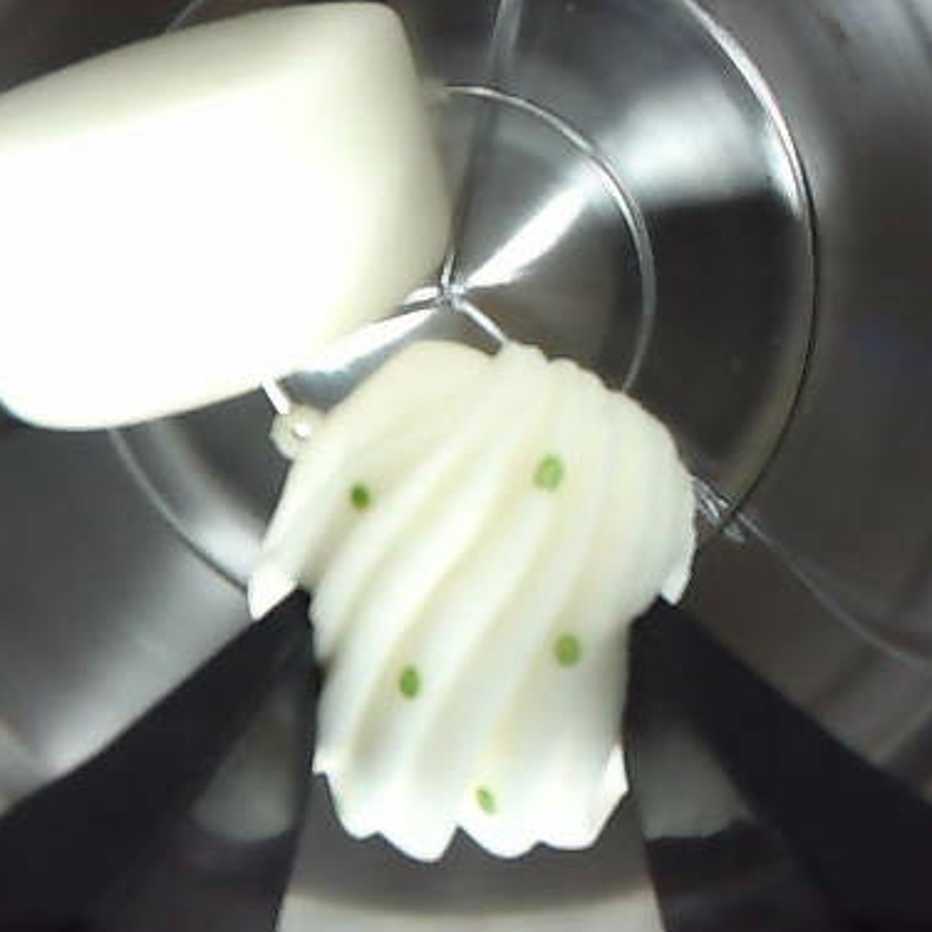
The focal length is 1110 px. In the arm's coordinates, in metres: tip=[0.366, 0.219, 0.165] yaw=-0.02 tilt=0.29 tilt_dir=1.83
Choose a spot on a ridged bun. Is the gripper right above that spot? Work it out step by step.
Ridged bun: at (482, 606)
Going straight down, the gripper lands at: (472, 619)
Gap right in the picture ≈ 0.002 m
Gap up in the picture ≈ 0.008 m
Picture right, in the arm's axes = (cos(yaw), sin(yaw)) = (cos(-0.02), sin(-0.02)) = (1.000, -0.020)
Picture up, in the arm's axes = (-sin(yaw), cos(yaw)) = (0.020, 1.000)
Move = gap right · picture right + gap up · picture up = 0.002 · (1.000, -0.020) + 0.008 · (0.020, 1.000) = (0.002, 0.008) m
Goal = tip + move = (0.366, 0.219) + (0.002, 0.008) = (0.368, 0.227) m
Length of the move = √(0.002² + 0.008²) = 0.008 m
Lined up (within 0.02 m)? 0.008 < 0.02, so yes
